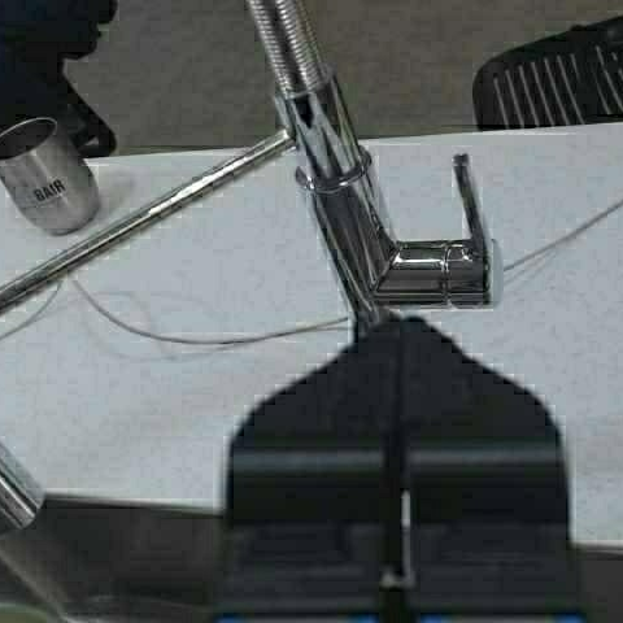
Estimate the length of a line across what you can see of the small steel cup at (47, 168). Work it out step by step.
Actual span ≈ 7.8 cm
Endpoints: (8, 193), (77, 151)
Apparent span = √((77 - 8)² + (193 - 151)²) = 81 px
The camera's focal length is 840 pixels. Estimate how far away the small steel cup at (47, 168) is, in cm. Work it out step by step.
Depth = focal length · actual span / apparent span = 840 · 7.8 / 81 = 80.9 cm
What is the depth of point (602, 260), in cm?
67.5
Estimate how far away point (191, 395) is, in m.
0.654
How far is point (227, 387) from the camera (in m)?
0.653
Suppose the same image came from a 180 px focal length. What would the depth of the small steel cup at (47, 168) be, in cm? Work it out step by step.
Depth = focal length · actual span / apparent span = 180 · 7.8 / 81 = 17.3 cm
